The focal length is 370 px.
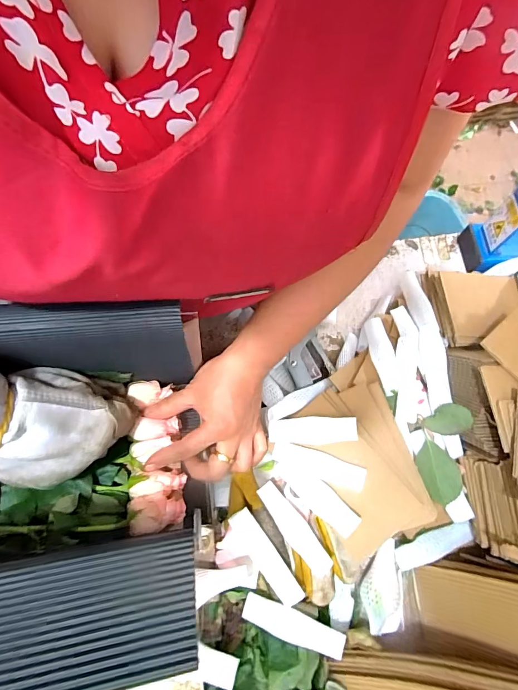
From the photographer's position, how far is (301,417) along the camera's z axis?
37.9 cm

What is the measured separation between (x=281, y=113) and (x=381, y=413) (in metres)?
0.306

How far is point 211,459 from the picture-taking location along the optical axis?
344 mm

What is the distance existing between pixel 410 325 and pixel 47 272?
0.367 meters

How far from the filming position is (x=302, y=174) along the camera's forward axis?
6.85 inches

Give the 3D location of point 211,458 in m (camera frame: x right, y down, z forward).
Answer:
(-0.044, 0.106, 0.344)

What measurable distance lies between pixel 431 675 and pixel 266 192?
36.7 centimetres

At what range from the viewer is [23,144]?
136 millimetres

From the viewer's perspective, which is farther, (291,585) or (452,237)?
(452,237)

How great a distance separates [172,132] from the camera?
14.0cm

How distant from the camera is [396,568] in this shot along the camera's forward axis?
0.358 m

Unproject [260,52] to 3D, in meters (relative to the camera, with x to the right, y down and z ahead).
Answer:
(0.001, -0.107, 0.135)

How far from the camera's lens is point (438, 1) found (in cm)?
14.6

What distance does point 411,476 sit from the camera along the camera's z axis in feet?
1.182

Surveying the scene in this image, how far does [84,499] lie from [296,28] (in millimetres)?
362

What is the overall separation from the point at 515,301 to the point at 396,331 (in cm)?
16.4

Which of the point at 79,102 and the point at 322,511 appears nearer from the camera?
the point at 79,102

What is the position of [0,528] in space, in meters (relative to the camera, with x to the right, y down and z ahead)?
(-0.220, 0.157, 0.315)

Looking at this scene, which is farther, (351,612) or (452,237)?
(452,237)

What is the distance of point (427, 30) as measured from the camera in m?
0.152

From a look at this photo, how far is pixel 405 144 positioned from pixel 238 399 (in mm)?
238

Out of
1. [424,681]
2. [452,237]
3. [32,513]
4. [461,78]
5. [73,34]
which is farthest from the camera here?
[452,237]

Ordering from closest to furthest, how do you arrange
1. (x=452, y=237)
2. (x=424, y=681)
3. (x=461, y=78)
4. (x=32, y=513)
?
(x=461, y=78) < (x=424, y=681) < (x=32, y=513) < (x=452, y=237)
